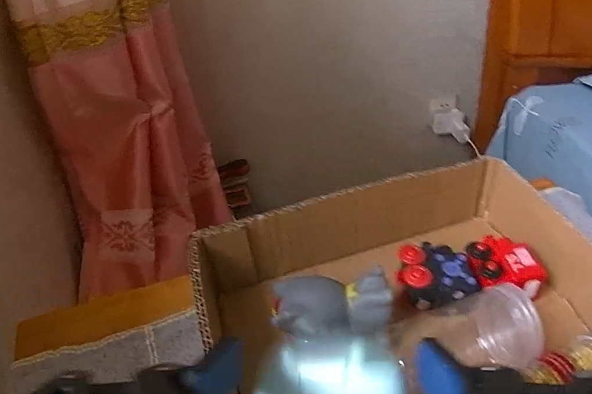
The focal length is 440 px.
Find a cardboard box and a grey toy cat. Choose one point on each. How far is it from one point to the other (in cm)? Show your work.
Cardboard box: at (342, 233), depth ≈ 33.1 cm
Grey toy cat: at (313, 307), depth ≈ 25.4 cm
Offset in the image plane ≈ 4.9 cm
Depth offset = 33.1 - 25.4 = 7.7 cm
Straight-line distance = sqrt(offset in the image plane^2 + depth offset^2) = sqrt(4.9^2 + 7.7^2) = 9.1 cm
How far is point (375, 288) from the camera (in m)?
0.261
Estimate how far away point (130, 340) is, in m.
0.302
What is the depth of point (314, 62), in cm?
91.2
